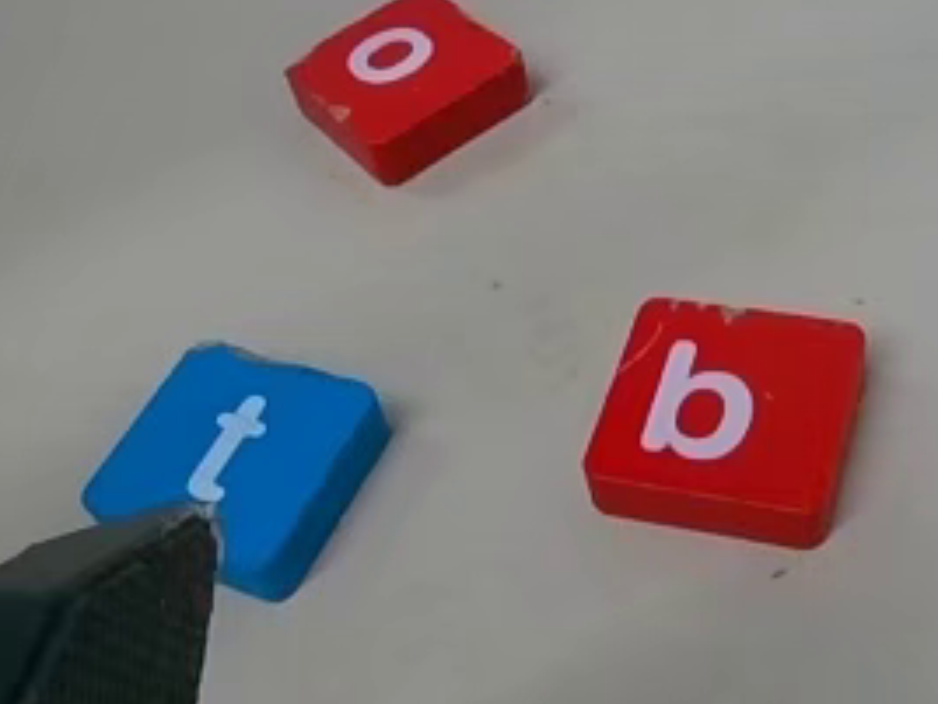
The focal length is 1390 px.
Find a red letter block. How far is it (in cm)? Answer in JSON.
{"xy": [729, 411], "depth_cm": 17.0}
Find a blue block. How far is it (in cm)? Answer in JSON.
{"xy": [264, 439], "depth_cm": 18.0}
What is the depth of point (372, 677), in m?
0.167
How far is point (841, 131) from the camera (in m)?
0.212
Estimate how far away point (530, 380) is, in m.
0.192
